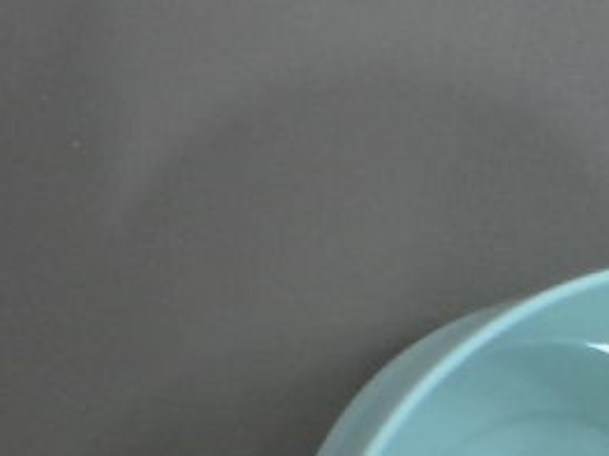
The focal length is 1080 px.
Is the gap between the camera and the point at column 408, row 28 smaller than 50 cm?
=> yep
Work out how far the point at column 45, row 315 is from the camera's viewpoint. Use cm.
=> 18.5 cm
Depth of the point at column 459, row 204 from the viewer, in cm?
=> 20.8 cm
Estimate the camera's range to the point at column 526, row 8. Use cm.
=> 20.8 cm
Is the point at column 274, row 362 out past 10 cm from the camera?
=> yep
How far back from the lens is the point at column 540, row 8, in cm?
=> 20.9 cm
